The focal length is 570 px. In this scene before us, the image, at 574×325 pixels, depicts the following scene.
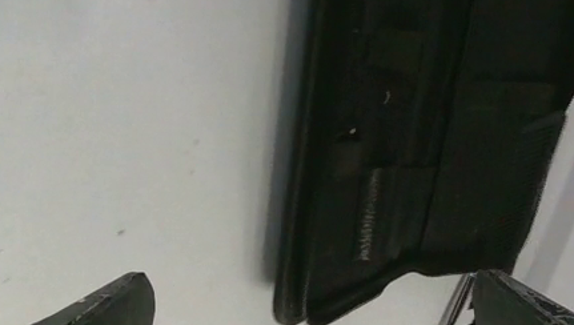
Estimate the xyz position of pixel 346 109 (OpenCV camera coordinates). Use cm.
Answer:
(2.6, -2.2, 25.2)

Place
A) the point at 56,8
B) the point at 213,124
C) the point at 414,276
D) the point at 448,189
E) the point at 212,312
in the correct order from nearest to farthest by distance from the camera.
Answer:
the point at 56,8 < the point at 213,124 < the point at 212,312 < the point at 448,189 < the point at 414,276

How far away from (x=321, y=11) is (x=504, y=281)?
0.134 meters

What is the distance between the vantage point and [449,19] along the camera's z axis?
0.296 meters

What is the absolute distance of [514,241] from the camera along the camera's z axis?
37.8 cm

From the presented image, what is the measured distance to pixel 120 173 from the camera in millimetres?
207

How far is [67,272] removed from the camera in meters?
0.204

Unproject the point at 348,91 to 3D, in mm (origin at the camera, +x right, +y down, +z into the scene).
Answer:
(27, -30, 250)

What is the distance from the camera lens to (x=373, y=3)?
24.5 cm

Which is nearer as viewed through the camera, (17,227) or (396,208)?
(17,227)

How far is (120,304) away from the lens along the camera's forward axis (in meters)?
0.123

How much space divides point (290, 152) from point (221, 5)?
7.5 cm

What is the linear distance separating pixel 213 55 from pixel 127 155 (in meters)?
0.049

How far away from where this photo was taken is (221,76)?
224 millimetres

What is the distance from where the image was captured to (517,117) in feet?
1.127

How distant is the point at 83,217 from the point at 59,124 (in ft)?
0.113

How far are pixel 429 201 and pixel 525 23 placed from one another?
114mm

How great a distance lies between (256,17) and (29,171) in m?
0.100

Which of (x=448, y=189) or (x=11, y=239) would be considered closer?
(x=11, y=239)

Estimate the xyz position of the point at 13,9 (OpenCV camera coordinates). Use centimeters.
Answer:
(-7.7, -4.3, 17.0)

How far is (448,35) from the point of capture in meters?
0.300

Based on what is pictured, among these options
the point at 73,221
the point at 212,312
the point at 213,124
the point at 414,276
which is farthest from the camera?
the point at 414,276

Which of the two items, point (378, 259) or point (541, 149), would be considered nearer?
point (378, 259)
